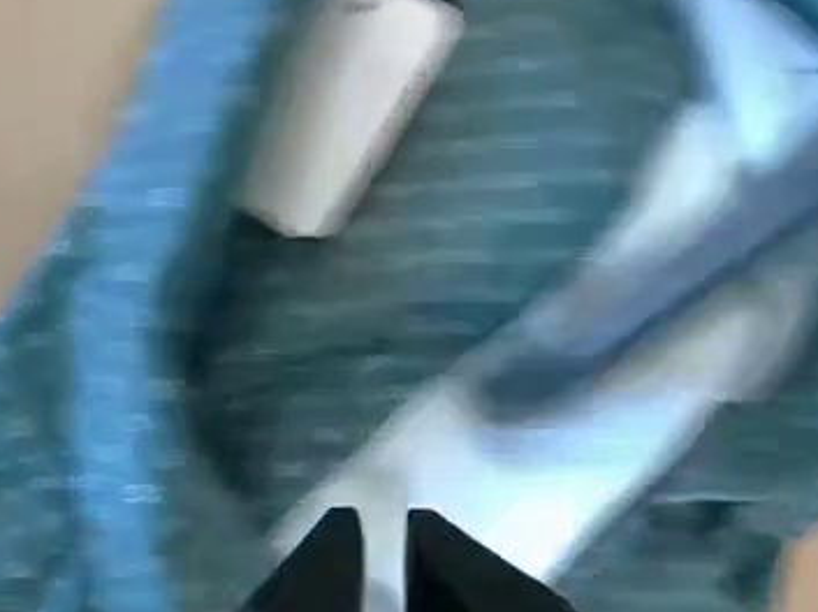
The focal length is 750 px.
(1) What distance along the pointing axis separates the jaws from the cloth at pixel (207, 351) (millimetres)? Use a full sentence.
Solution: For the fingertips to be even with the cloth at pixel (207, 351), the arm must advance 53 millimetres.
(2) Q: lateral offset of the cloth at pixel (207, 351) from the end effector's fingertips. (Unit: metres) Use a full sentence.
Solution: The left/right gap between the gripper fingers and the cloth at pixel (207, 351) measures 0.030 metres to the left.
